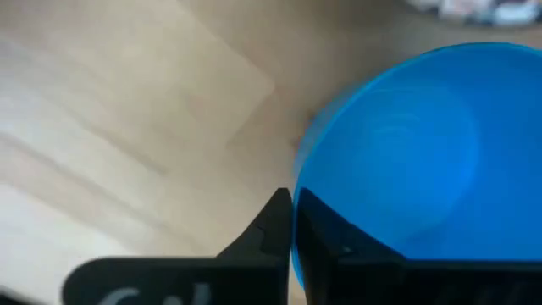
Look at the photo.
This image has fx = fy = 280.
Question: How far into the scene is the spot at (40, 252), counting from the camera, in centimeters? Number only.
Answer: 16.2

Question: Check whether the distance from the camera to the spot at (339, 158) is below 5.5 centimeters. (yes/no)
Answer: no

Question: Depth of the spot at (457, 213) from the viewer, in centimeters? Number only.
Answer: 13.9

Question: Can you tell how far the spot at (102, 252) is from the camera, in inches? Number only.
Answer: 6.4

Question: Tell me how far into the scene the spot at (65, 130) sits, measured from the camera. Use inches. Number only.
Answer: 5.3

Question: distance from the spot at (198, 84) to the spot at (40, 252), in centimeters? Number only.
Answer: 14.4

